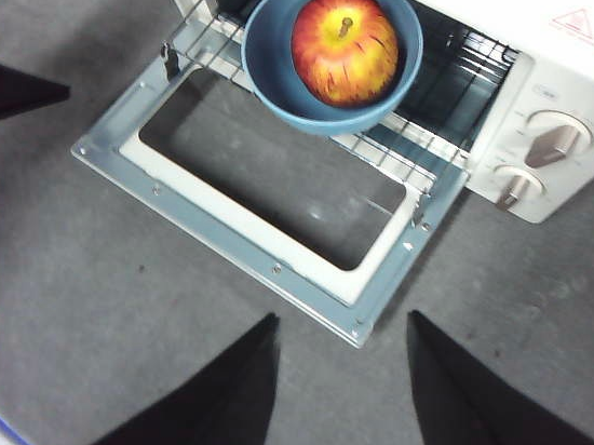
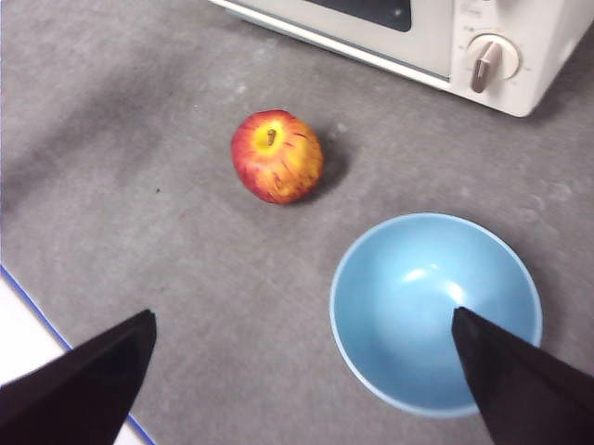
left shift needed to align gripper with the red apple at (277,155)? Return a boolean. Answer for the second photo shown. true
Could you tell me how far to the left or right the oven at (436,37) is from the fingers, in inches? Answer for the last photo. Best guess: 3.8in right.
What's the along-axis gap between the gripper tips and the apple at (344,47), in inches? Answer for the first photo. 8.4in along the approach axis.
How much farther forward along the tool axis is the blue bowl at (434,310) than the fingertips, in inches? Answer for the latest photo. The blue bowl at (434,310): 6.0in.
